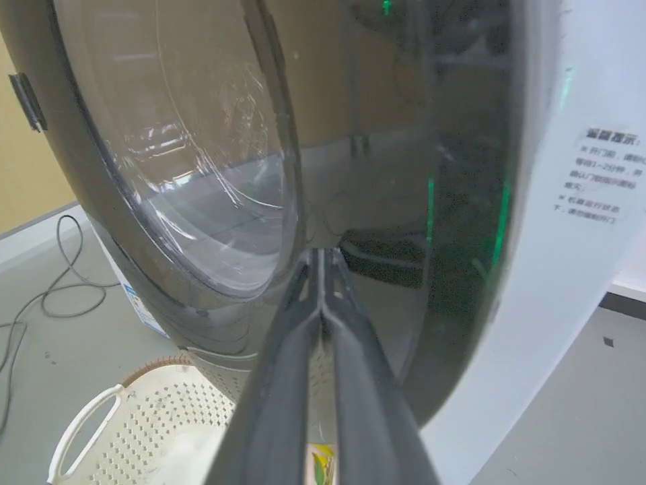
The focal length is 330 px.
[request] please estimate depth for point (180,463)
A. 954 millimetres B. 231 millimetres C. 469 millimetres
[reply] C
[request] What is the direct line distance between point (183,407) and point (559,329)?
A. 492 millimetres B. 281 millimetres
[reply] A
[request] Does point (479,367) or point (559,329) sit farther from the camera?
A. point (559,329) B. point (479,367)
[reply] B
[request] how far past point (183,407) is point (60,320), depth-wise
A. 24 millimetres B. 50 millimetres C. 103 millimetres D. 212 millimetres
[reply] D
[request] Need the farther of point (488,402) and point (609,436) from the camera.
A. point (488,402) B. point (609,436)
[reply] B
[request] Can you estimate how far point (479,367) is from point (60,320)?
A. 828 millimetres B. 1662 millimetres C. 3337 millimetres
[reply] A
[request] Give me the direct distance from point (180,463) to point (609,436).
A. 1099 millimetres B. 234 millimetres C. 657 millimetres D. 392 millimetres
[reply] C
